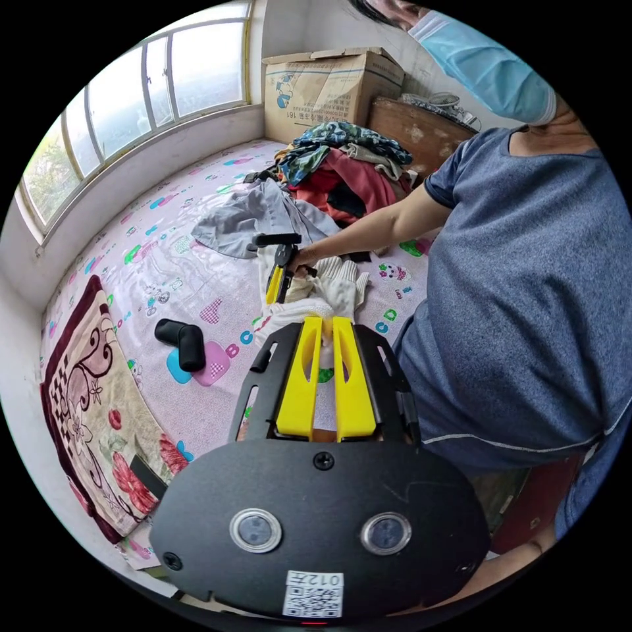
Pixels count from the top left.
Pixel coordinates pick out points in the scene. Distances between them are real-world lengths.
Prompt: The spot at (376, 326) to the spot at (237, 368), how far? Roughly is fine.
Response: 50 cm

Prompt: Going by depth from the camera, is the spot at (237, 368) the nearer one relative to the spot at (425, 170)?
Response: Yes

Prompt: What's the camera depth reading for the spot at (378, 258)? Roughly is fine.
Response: 80 cm

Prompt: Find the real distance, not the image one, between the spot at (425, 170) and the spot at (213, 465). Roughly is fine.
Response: 177 cm

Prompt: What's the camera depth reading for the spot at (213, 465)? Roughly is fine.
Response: 4 cm

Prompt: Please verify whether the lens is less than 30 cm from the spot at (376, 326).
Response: No

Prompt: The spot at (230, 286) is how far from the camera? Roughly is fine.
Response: 67 cm

